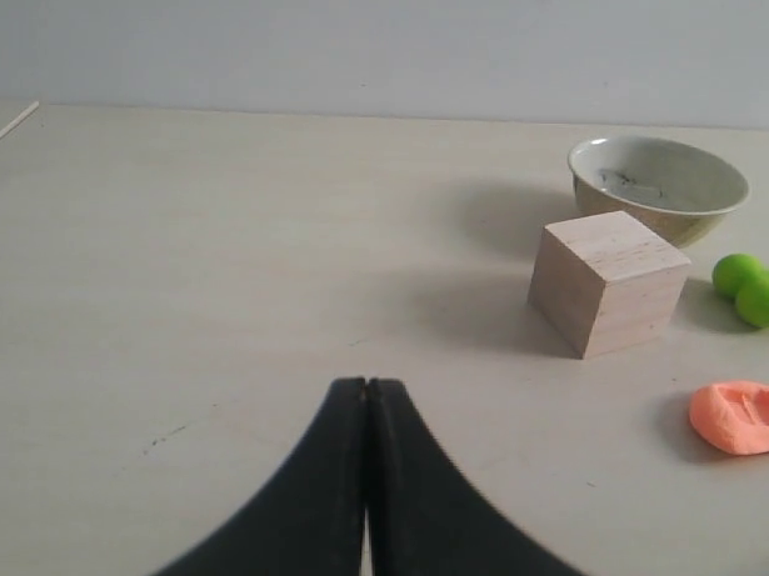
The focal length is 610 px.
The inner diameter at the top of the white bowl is 0.12 meters.
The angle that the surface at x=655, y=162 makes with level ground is 74 degrees.
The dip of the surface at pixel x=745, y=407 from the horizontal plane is 5 degrees.
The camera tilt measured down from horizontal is 38 degrees.
